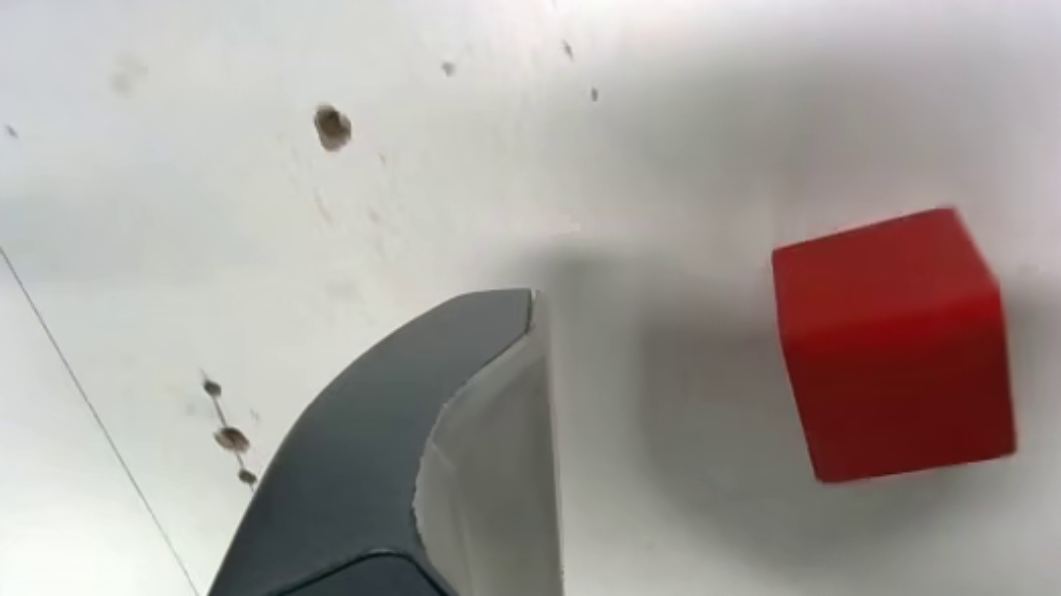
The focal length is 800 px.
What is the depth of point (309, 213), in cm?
20.6
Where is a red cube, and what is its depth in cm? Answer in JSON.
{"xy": [895, 343], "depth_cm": 15.2}
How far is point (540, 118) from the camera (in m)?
0.18
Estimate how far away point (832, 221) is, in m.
0.18
